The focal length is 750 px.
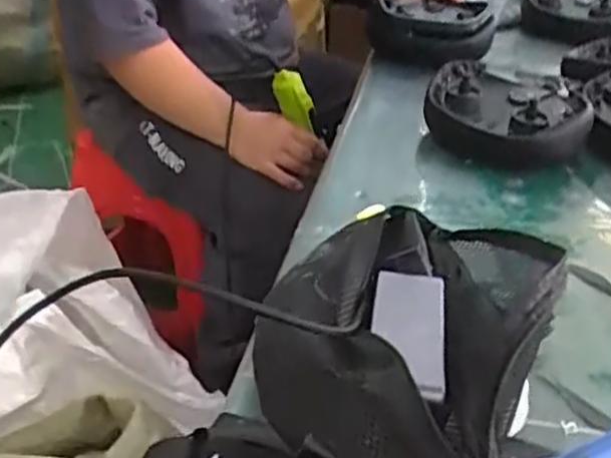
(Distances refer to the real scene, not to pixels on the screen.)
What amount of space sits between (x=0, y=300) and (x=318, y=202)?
2.496 ft

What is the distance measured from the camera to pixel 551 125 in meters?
0.829

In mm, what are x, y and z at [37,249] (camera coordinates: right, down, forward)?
(-444, 33, 1258)

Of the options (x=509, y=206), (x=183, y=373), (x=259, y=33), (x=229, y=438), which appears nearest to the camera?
(x=229, y=438)

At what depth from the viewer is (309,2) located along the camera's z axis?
2.231 m

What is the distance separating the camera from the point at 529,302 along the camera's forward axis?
438mm

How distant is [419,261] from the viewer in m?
0.538

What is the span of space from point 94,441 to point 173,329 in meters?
0.701

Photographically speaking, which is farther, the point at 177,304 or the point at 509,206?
the point at 177,304

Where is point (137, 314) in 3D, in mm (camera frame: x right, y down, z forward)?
(-303, 154, 1366)

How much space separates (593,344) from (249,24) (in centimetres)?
101.7

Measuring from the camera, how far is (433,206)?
2.423 ft

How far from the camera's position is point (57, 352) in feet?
3.027

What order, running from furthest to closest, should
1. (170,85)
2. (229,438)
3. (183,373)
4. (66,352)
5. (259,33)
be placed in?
(259,33), (183,373), (170,85), (66,352), (229,438)

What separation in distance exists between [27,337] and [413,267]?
0.565 metres

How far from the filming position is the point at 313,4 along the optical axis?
2.311 m

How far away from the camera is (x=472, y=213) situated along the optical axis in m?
0.743

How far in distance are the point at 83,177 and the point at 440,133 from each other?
1.021m

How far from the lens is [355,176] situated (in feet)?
2.641

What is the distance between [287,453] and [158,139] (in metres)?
0.863

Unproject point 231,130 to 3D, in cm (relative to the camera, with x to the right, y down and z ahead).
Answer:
(-12.1, -16.1, 123.1)

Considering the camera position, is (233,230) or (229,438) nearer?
(229,438)

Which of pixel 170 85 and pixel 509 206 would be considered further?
pixel 170 85
